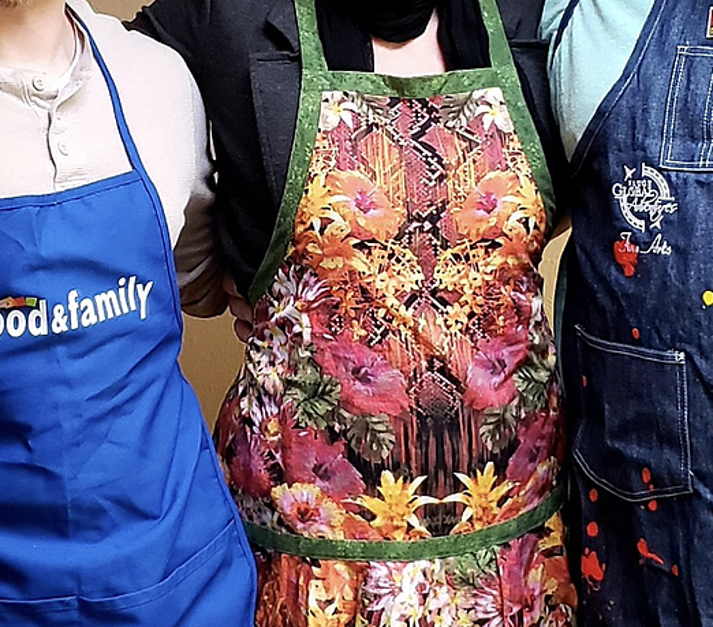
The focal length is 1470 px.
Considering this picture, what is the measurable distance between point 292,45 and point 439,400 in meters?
0.44

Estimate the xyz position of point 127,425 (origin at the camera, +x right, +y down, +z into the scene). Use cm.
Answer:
(-24, 12, 156)

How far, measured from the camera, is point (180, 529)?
160 cm

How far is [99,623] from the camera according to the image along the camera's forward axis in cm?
154

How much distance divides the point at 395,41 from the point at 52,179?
449 millimetres

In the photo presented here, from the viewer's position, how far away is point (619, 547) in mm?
1671

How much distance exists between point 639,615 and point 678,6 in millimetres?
684

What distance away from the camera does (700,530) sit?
1.56m

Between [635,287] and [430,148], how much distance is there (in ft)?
0.95

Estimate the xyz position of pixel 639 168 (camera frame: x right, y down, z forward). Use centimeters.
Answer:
(31, -16, 157)

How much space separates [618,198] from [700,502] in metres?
0.34

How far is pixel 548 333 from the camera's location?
1762 millimetres

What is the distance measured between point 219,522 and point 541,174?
0.54 meters

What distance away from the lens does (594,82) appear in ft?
5.33

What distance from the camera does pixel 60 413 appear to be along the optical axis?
1.52 meters

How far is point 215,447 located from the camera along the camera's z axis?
1.82 metres

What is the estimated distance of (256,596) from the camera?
1.71m

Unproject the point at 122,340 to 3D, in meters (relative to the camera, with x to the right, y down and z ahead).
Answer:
(-0.24, 0.03, 1.57)
